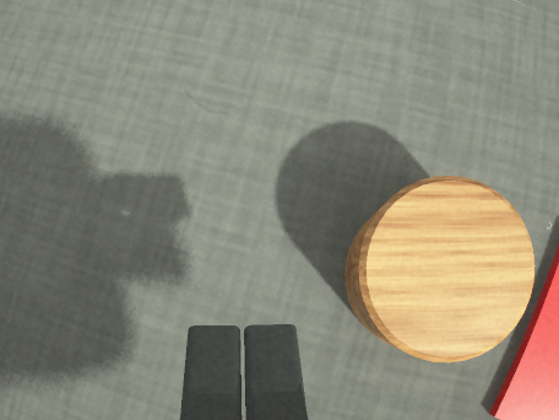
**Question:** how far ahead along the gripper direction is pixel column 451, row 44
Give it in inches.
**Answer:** Approximately 3.4 in.

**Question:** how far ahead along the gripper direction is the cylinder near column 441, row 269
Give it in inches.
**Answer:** Approximately 0.7 in.

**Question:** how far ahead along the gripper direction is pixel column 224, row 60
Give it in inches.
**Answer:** Approximately 3.5 in.

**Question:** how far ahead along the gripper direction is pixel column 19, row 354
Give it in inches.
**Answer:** Approximately 1.3 in.

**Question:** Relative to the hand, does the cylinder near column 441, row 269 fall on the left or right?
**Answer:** Right.

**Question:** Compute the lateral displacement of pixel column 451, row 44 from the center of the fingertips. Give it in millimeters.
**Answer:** Right: 67 mm.

